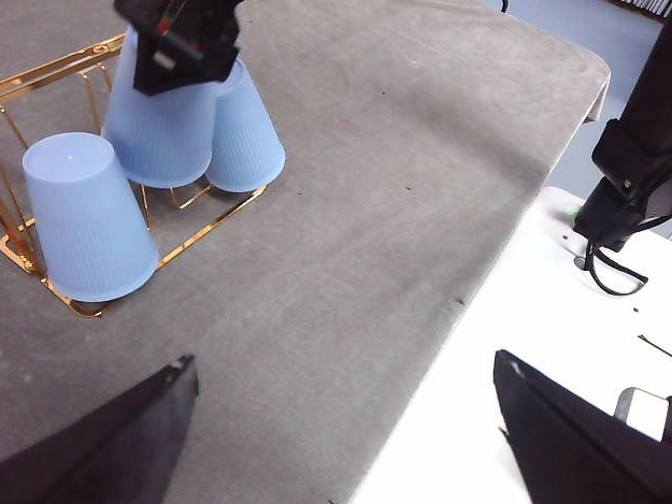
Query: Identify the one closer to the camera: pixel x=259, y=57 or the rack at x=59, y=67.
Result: rack at x=59, y=67
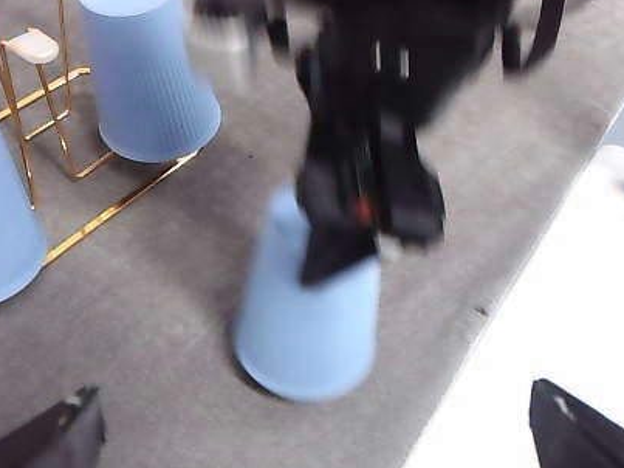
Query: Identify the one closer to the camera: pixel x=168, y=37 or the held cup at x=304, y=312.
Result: held cup at x=304, y=312
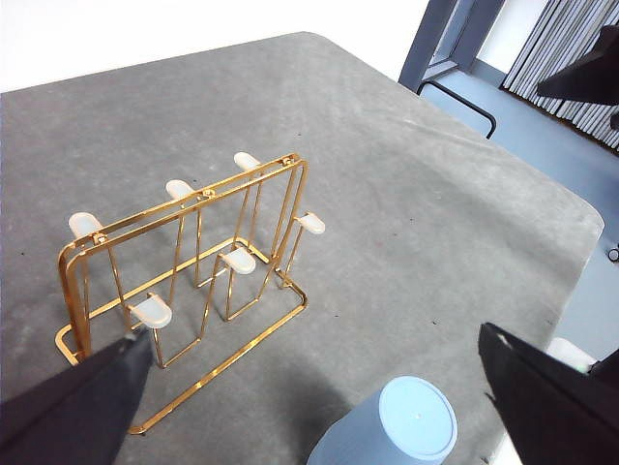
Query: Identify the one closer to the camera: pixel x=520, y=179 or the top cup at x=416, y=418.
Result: top cup at x=416, y=418
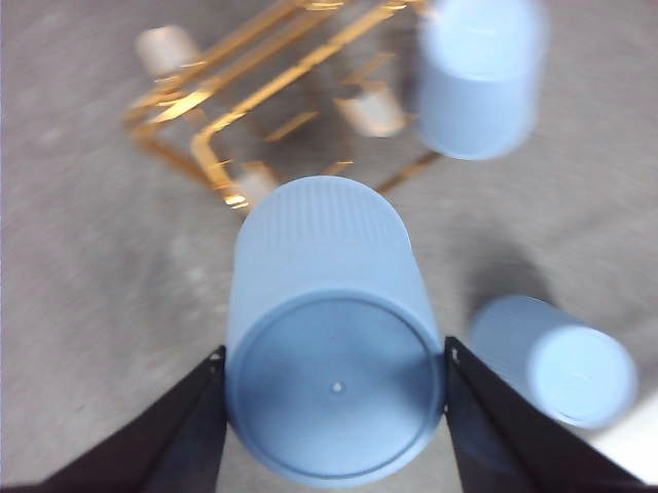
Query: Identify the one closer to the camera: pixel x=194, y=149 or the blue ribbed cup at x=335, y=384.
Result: blue ribbed cup at x=335, y=384
